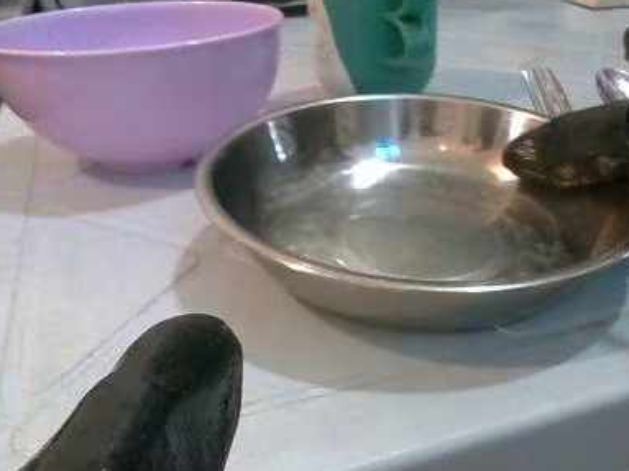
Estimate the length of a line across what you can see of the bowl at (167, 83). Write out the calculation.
Actual span ≈ 11.8 cm
Edges: (1, 95), (273, 77)
Span in the image = √((273 − 1)² + (95 − 77)²) = 273 px
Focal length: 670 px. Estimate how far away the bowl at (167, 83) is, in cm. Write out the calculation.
Distance from the camera = focal length × actual span / span in the image = 670 × 11.8 / 273 = 29.0 cm
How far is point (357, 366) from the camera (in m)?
0.195
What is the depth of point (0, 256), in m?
0.258
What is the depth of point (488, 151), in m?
0.297
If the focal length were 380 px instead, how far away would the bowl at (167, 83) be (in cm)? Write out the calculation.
Distance from the camera = focal length × actual span / span in the image = 380 × 11.8 / 273 = 16.4 cm
